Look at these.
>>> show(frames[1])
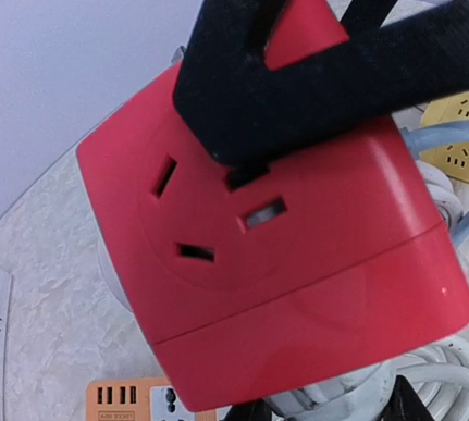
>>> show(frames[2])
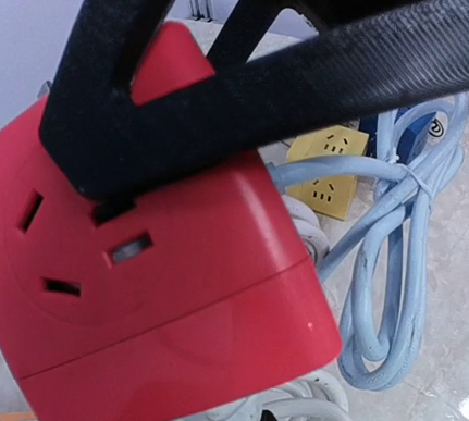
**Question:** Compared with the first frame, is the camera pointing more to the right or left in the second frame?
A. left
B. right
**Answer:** B. right

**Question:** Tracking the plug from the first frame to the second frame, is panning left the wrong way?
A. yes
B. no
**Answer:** B. no

